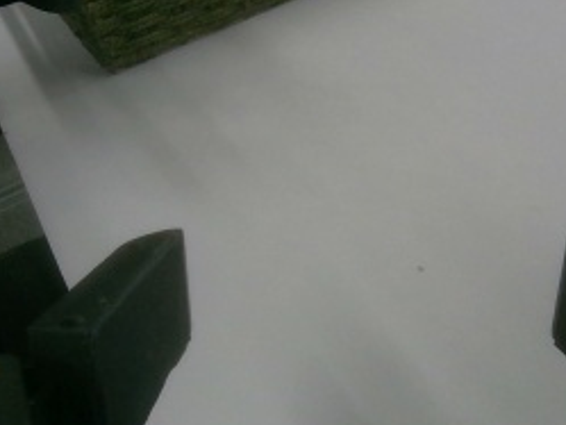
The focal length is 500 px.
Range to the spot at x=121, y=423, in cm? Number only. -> 7.3
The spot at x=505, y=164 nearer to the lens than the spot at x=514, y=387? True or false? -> false
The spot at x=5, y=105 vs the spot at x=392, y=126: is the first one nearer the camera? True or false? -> false
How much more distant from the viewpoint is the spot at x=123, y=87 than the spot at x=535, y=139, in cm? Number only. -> 8.9
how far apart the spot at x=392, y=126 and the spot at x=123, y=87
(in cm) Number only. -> 18.3
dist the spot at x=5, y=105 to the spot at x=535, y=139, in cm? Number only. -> 33.2
